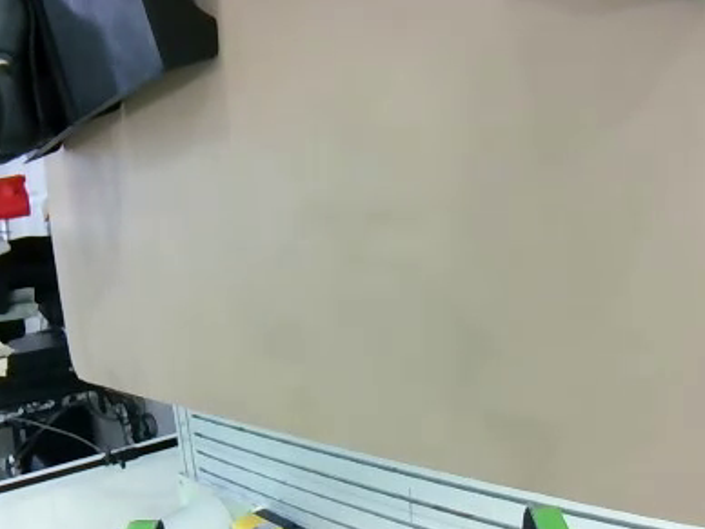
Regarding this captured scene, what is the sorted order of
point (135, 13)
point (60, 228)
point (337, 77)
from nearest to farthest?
point (337, 77)
point (135, 13)
point (60, 228)

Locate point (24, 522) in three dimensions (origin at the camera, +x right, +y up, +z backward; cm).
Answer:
(-59.5, -45.4, -102.4)

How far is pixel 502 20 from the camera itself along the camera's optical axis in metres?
0.373

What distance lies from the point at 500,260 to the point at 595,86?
121 millimetres

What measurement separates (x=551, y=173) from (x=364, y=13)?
18.7cm

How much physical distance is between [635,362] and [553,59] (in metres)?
0.175

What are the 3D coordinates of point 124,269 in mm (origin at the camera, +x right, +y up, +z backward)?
(-284, -3, -792)

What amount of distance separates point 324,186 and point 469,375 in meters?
0.184

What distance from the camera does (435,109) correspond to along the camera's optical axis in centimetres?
42.0

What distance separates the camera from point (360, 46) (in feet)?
1.505

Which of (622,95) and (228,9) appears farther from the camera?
(228,9)

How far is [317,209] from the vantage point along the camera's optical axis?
0.515m

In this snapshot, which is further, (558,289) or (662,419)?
(558,289)

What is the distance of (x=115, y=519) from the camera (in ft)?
3.636

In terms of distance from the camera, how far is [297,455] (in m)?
0.811

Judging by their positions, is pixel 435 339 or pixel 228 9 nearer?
pixel 435 339

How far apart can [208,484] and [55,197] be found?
0.517 m

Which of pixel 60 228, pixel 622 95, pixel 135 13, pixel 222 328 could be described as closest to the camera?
pixel 622 95

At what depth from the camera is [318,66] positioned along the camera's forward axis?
49.3cm

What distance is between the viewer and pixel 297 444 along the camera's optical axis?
808mm

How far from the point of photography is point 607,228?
1.122 feet

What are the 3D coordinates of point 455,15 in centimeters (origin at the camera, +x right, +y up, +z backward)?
(6.5, 15.9, -39.7)

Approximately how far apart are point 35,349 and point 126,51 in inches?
99.57
